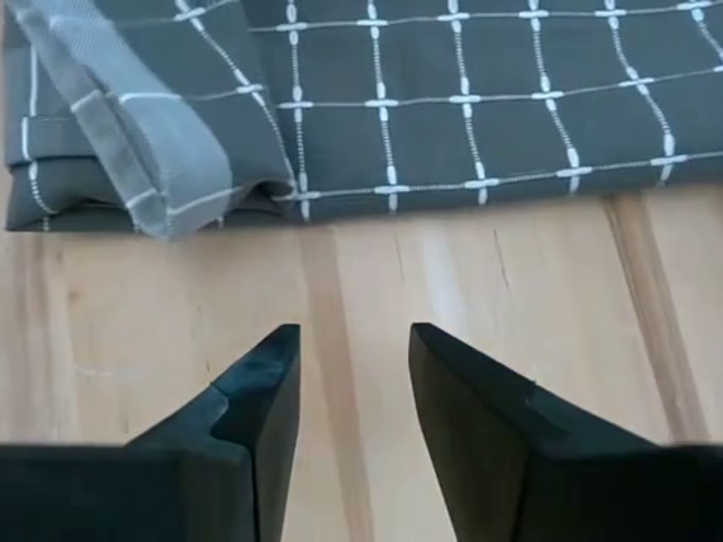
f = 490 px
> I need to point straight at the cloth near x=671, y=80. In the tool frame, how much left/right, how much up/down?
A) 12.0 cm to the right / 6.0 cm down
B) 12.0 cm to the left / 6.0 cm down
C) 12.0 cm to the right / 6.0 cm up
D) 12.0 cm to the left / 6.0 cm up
C) 12.0 cm to the right / 6.0 cm up
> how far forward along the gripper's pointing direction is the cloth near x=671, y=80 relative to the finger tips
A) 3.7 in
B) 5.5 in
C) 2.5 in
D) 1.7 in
A) 3.7 in
